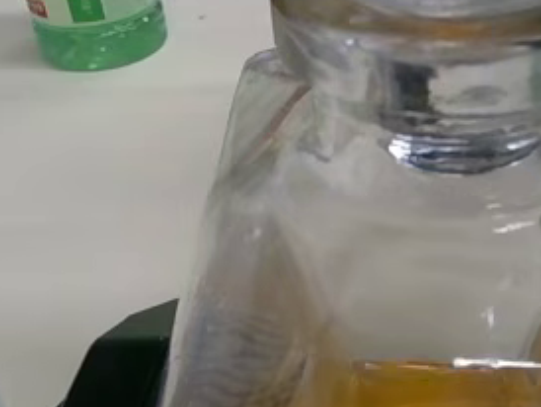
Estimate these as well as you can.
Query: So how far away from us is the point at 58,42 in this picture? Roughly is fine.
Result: It's roughly 38 centimeters from the lens.
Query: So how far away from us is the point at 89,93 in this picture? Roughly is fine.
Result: It's roughly 36 centimeters from the lens.
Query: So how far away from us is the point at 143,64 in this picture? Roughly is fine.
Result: It's roughly 38 centimeters from the lens.
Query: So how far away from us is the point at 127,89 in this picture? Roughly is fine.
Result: It's roughly 36 centimeters from the lens.
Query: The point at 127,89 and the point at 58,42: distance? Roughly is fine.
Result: roughly 4 centimeters
